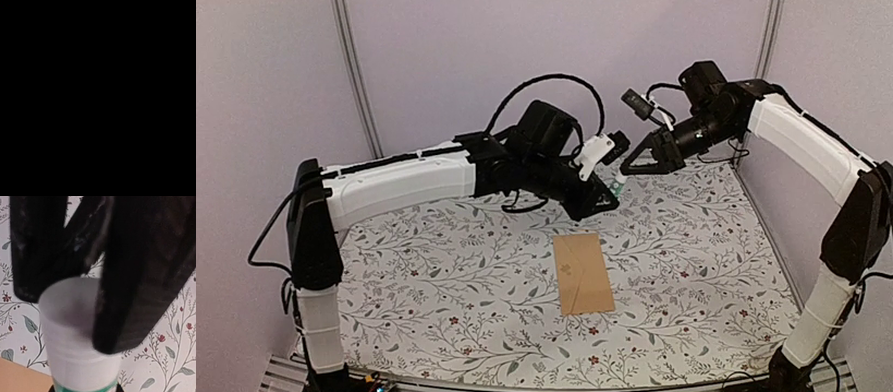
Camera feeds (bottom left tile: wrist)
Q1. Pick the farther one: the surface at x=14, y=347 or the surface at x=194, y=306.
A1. the surface at x=194, y=306

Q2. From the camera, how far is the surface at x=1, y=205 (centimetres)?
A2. about 42.3 cm

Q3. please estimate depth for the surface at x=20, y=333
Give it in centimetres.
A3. about 31.7 cm

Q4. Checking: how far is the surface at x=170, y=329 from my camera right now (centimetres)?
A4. about 34.9 cm

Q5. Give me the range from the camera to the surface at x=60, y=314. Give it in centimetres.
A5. about 4.7 cm

